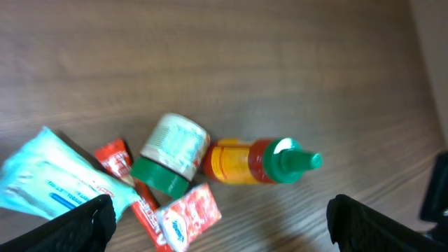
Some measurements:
1. Panning which way, left or right, would bring the green lid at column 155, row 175 through the centre of the view before it exits?
1. left
2. right
1
2. In the camera image, which side of the green lid, right or left, is the one nearer the gripper?
1. right
2. left
1
